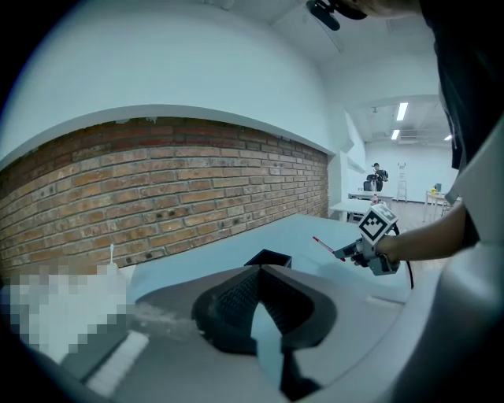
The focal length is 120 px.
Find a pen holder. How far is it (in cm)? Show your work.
Location: (268, 256)
Opposite edges: (253, 257), (292, 259)
Apparent span = √((292 - 253)² + (259 - 257)²) = 39 px
Actual span ≈ 9.6 cm
Distance = focal length × actual span / apparent span = 120 × 9.6 / 39 = 29.5 cm
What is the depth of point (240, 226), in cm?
71.3
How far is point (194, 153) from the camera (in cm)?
52.3
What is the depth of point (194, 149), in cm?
52.1
